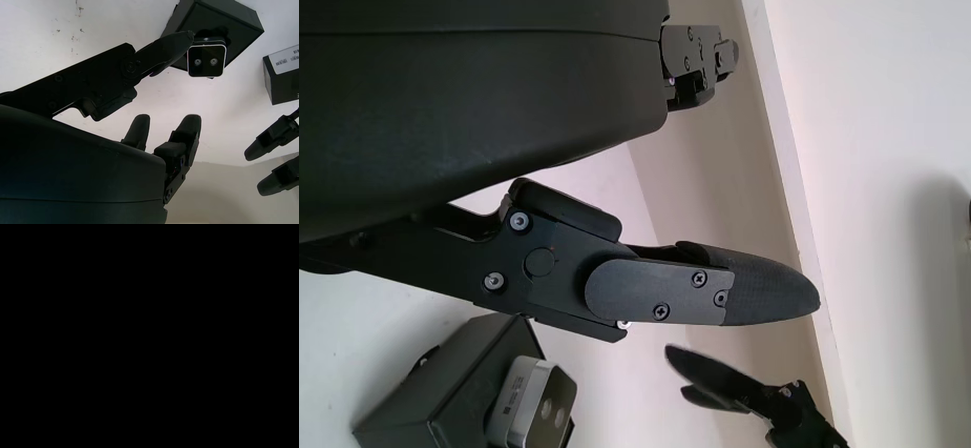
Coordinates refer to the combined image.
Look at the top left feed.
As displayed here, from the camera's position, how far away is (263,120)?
0.461 m

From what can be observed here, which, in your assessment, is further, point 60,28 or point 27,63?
point 27,63

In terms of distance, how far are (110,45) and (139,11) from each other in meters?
0.066

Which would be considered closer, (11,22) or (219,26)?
(219,26)

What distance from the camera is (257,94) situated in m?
0.362

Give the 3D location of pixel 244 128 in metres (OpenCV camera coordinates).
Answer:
(0.254, 0.046, 0.508)

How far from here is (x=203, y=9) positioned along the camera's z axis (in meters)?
0.172

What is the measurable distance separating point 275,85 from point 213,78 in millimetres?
94

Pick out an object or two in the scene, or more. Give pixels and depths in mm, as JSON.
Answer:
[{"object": "labelled black lid", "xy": [282, 77], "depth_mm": 258}]

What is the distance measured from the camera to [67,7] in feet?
0.695

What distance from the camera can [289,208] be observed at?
0.846 m

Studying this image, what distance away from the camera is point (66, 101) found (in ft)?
0.249

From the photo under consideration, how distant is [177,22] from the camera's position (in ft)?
0.635

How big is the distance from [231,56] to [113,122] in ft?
1.089

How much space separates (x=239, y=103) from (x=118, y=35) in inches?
11.26

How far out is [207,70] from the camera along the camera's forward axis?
0.216m

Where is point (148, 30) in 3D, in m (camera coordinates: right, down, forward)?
(-0.007, -0.105, 0.237)
